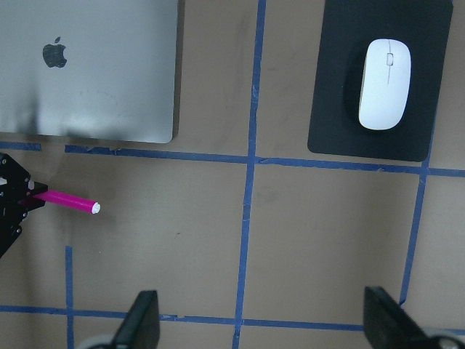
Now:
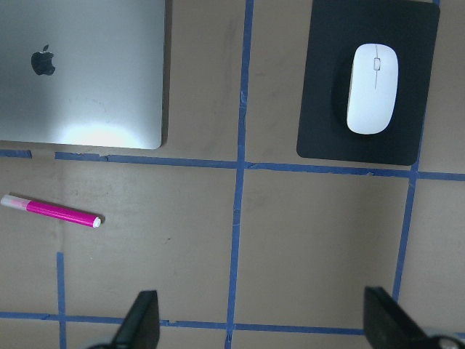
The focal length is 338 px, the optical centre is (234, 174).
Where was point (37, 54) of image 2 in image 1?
[49, 46]
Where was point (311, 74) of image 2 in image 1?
[323, 69]
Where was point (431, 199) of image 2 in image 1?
[442, 196]
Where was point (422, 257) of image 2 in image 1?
[432, 254]
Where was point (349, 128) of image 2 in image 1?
[361, 123]
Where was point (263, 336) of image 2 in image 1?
[271, 332]
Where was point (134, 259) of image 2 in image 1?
[143, 254]
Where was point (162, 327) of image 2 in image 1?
[169, 323]
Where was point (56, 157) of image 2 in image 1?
[66, 150]
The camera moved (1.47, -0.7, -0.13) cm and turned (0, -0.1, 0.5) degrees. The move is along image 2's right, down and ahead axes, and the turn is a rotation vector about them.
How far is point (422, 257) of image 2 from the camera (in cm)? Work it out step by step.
In image 1: (432, 254)
Lens distortion: small
Corrected for the turn = (432, 254) rotated by (0, 0.1, -0.5) degrees = (433, 252)
Parallax in x = 433 - 422 = 11 px
Pixels from centre = 433 - 234 = 199 px
Depth = (focal length × move right - pixels from centre × move ahead) / parallax = (338 × 1.47 - 199 × (-0.13)) / 11 = (496.86 - (-25.87)) / 11 = 522.73 / 11 = 47.5 cm
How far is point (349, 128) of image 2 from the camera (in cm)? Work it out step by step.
In image 1: (361, 123)
Lens distortion: small
Corrected for the turn = (361, 123) rotated by (0, 0.1, -0.5) degrees = (361, 122)
Parallax in x = 361 - 349 = 12 px
Pixels from centre = 361 - 234 = 127 px
Depth = (focal length × move right - pixels from centre × move ahead) / parallax = (338 × 1.47 - 127 × (-0.13)) / 12 = (496.86 - (-16.51)) / 12 = 513.37 / 12 = 42.8 cm
